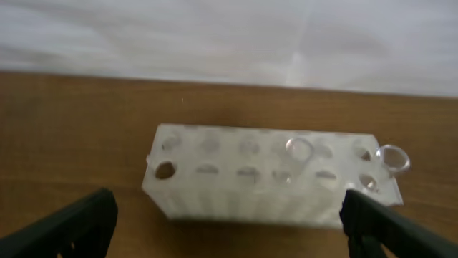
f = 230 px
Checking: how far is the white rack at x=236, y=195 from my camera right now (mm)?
187 mm
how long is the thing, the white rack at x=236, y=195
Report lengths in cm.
18.6 cm
